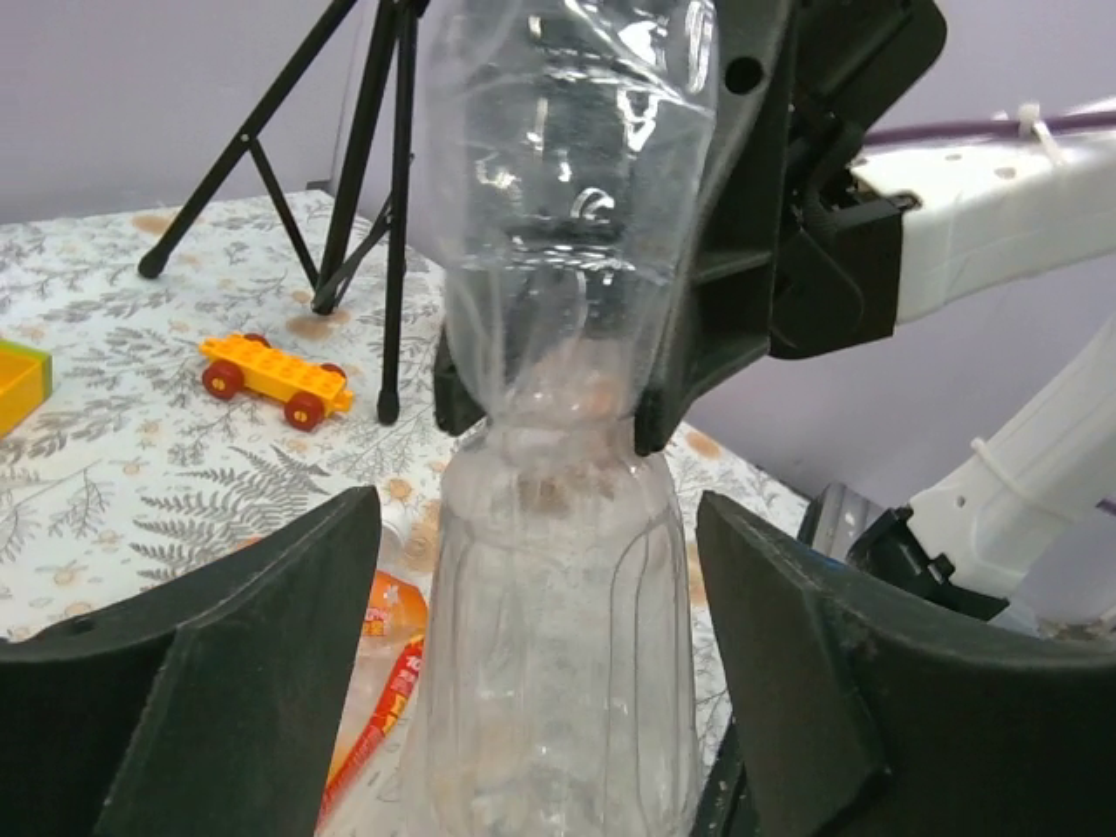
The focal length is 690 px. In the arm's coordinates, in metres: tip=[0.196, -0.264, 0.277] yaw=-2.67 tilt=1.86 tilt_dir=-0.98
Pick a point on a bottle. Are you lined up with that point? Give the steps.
Bottle: pixel (576, 105)
Going straight down, the gripper lands at: (538, 507)
Error right in the picture ≈ -0.023 m (measured in the arm's xy plane; from this camera angle, the point appears right of the landing spot)
Error up in the picture ≈ -0.003 m
Picture right, in the arm's axes = (cos(yaw), sin(yaw)) = (cos(-2.67), sin(-2.67)) = (-0.891, -0.454)
Picture up, in the arm's axes = (-sin(yaw), cos(yaw)) = (0.454, -0.891)
Move = error right · picture right + error up · picture up = -0.023 · (-0.891, -0.454) + (-0.003) · (0.454, -0.891) = (0.019, 0.013) m
Goal = tip + move = (0.196, -0.264) + (0.019, 0.013) = (0.215, -0.251) m
Distance to move = √(0.019² + 0.013²) = 0.023 m
Lined up (within 0.02 m)? 0.023 ≥ 0.02, so no
